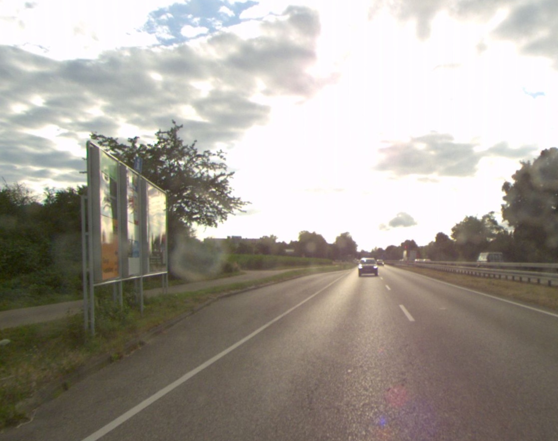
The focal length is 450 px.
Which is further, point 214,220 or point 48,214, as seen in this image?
point 214,220

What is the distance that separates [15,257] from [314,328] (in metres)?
14.1

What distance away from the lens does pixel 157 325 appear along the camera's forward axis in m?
11.5

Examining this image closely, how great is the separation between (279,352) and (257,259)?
159ft

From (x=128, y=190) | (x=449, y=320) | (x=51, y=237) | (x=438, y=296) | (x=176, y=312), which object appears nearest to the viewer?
(x=449, y=320)

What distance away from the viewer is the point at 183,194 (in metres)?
32.4

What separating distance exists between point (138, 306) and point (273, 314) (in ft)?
12.6

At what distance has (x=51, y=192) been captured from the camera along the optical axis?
94.1 feet

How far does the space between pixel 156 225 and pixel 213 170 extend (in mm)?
18645

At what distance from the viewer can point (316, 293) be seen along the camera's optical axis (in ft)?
72.9

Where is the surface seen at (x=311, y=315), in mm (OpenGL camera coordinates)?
(1081, -2855, -13460)

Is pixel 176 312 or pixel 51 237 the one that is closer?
pixel 176 312

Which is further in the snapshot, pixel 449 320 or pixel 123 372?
pixel 449 320

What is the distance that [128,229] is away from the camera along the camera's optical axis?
40.6 feet

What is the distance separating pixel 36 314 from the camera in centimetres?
1526

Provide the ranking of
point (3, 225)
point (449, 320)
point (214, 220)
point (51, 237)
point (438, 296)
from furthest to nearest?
point (214, 220)
point (51, 237)
point (3, 225)
point (438, 296)
point (449, 320)

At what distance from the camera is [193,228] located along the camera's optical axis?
42497 millimetres

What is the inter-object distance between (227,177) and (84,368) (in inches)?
969

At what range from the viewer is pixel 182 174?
30054mm

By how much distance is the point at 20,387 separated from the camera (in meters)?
6.12

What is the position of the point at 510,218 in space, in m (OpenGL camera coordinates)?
(25.91, 0.43, -46.68)

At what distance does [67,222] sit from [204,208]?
29.2 ft

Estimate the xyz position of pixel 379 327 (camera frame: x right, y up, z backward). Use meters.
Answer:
(2.44, -2.55, -10.39)
